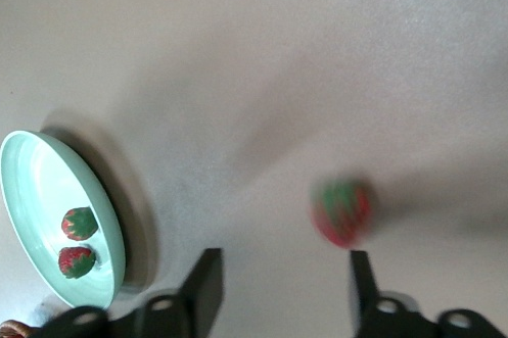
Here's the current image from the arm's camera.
Question: Distance the end effector must still advance to draw level with the pale green plate at (48, 181), in mm?
Answer: ~245 millimetres

Question: Would you say the pale green plate at (48, 181) is left or right of the gripper?
Answer: Left

Question: Give the straight-line distance between the red strawberry at (76, 260) and the tool tip. (in mm)
Answer: ~323 millimetres

